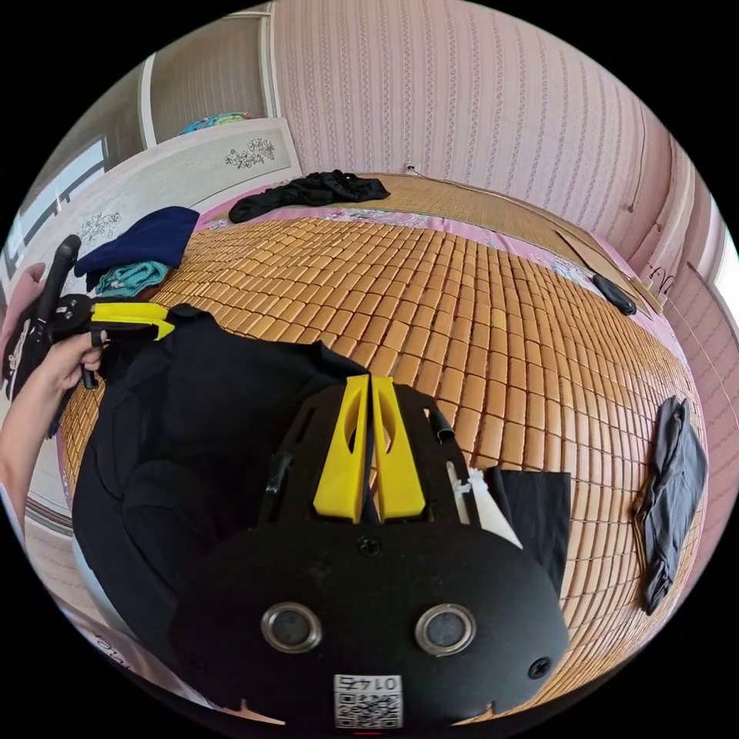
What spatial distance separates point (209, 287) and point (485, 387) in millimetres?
509

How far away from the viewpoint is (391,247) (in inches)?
15.67

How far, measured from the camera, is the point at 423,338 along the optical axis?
259mm

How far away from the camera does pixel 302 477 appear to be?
0.065m

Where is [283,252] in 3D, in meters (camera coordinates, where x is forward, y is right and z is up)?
(0.413, -0.191, 0.272)

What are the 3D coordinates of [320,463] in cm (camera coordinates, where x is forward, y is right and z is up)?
(6.9, -1.7, -3.0)

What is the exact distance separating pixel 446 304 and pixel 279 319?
0.799 feet

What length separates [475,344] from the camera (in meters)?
0.254

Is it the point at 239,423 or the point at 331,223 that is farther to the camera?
the point at 331,223

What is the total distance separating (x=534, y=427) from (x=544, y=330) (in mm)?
176

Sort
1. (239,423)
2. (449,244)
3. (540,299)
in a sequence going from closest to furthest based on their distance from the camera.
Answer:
(239,423) < (540,299) < (449,244)

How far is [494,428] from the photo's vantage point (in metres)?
0.195

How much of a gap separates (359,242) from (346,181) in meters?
0.478

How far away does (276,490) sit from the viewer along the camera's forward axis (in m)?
0.060

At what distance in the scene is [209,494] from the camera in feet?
0.458

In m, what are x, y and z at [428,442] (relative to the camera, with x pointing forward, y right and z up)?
(0.076, 0.022, -0.025)

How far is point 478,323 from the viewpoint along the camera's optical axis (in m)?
0.273

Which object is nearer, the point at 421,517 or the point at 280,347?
the point at 421,517

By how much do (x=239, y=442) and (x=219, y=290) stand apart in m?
0.325

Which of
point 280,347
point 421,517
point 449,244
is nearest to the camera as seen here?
point 421,517

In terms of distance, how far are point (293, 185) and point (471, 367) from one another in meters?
0.945

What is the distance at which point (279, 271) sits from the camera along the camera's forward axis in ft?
1.187

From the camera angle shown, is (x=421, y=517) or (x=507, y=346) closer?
(x=421, y=517)
